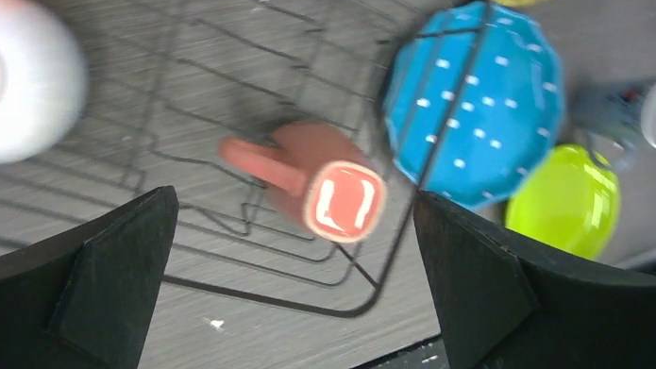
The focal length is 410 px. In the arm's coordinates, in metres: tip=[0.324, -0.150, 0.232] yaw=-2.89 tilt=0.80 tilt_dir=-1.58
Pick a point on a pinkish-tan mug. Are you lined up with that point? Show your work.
Pinkish-tan mug: at (325, 187)
Spot straight below the gripper: (245, 153)
Offset right in the picture ~ 0.042 m
Offset up in the picture ~ -0.017 m
Picture right, in the arm's axes = (cos(yaw), sin(yaw)) = (cos(-2.89), sin(-2.89)) = (-0.969, -0.249)
Picture up, in the arm's axes = (-sin(yaw), cos(yaw)) = (0.249, -0.969)
Move = offset right * picture right + offset up * picture up = 0.042 * (-0.969, -0.249) + (-0.017) * (0.249, -0.969) = (-0.045, 0.006) m
Goal = tip + move = (0.324, -0.150) + (-0.045, 0.006) = (0.279, -0.144) m
Distance to move = sqrt((-0.045)**2 + 0.006**2) = 0.045 m
Lined up (within 0.02 m)? 0.045 >= 0.02, so no
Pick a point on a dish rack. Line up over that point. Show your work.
Dish rack: at (241, 17)
Spot straight below the gripper: (245, 153)
Offset right in the picture ~ 0.009 m
Offset up in the picture ~ 0.103 m
Picture right, in the arm's axes = (cos(yaw), sin(yaw)) = (cos(-2.89), sin(-2.89)) = (-0.969, -0.249)
Picture up, in the arm's axes = (-sin(yaw), cos(yaw)) = (0.249, -0.969)
Move = offset right * picture right + offset up * picture up = 0.009 * (-0.969, -0.249) + 0.103 * (0.249, -0.969) = (0.017, -0.102) m
Goal = tip + move = (0.324, -0.150) + (0.017, -0.102) = (0.341, -0.252) m
Distance to move = sqrt(0.017**2 + (-0.102)**2) = 0.103 m
Lined up to begin with (within 0.02 m)? 0.103 >= 0.02, so no
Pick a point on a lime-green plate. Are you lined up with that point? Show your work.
Lime-green plate: at (563, 209)
Spot straight below the gripper: (245, 153)
Offset right in the picture ~ 0.371 m
Offset up in the picture ~ -0.086 m
Picture right, in the arm's axes = (cos(yaw), sin(yaw)) = (cos(-2.89), sin(-2.89)) = (-0.969, -0.249)
Picture up, in the arm's axes = (-sin(yaw), cos(yaw)) = (0.249, -0.969)
Move = offset right * picture right + offset up * picture up = 0.371 * (-0.969, -0.249) + (-0.086) * (0.249, -0.969) = (-0.381, -0.009) m
Goal = tip + move = (0.324, -0.150) + (-0.381, -0.009) = (-0.057, -0.159) m
Distance to move = sqrt((-0.381)**2 + (-0.009)**2) = 0.381 m
Lined up (within 0.02 m)? 0.381 >= 0.02, so no
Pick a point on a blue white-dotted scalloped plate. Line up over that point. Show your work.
Blue white-dotted scalloped plate: at (499, 138)
Spot straight below the gripper: (245, 153)
Offset right in the picture ~ 0.272 m
Offset up in the picture ~ -0.003 m
Picture right, in the arm's axes = (cos(yaw), sin(yaw)) = (cos(-2.89), sin(-2.89)) = (-0.969, -0.249)
Picture up, in the arm's axes = (-sin(yaw), cos(yaw)) = (0.249, -0.969)
Move = offset right * picture right + offset up * picture up = 0.272 * (-0.969, -0.249) + (-0.003) * (0.249, -0.969) = (-0.264, -0.065) m
Goal = tip + move = (0.324, -0.150) + (-0.264, -0.065) = (0.060, -0.215) m
Distance to move = sqrt((-0.264)**2 + (-0.065)**2) = 0.272 m
Lined up to begin with (within 0.02 m)? 0.272 >= 0.02, so no
